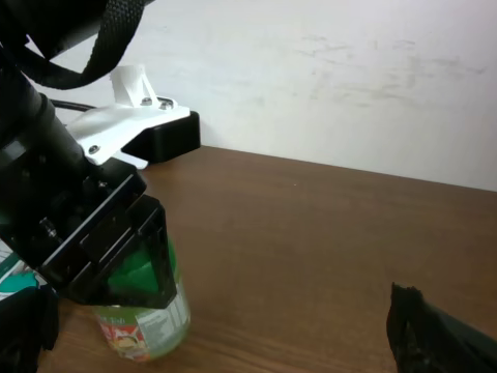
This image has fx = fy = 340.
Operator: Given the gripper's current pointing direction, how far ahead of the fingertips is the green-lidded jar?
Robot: 91 mm
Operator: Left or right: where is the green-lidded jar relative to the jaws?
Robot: left
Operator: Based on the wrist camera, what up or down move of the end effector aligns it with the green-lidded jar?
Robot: down 110 mm
